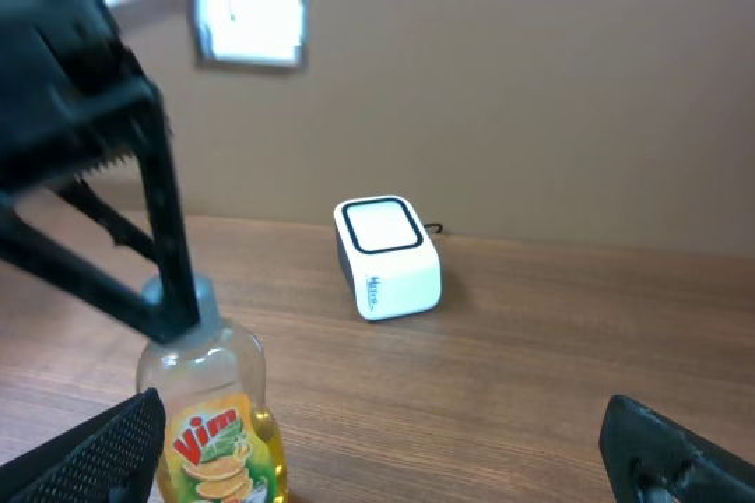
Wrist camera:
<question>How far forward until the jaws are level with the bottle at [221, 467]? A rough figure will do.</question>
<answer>0.06 metres</answer>
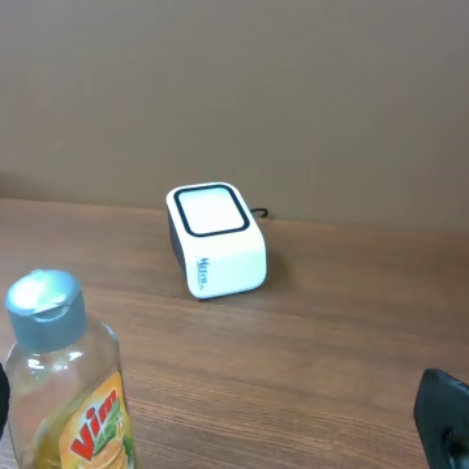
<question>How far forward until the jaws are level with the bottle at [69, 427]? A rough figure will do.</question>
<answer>0.07 metres</answer>
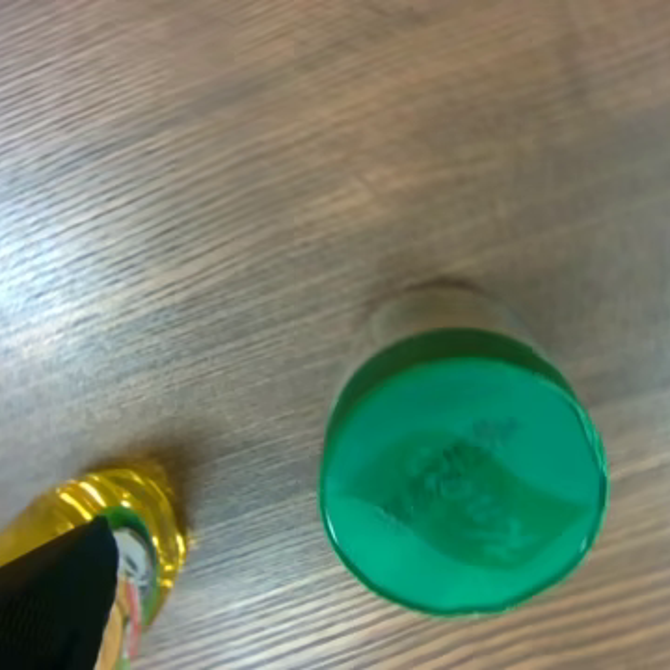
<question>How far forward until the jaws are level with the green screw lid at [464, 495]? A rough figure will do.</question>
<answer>0.04 metres</answer>
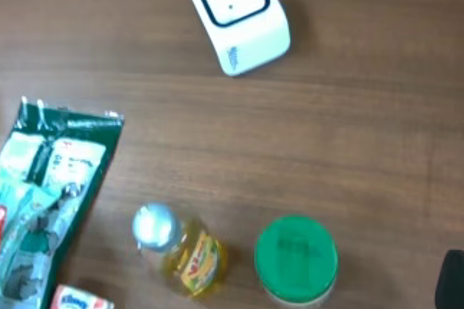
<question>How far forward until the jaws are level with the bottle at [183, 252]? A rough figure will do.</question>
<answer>0.20 metres</answer>
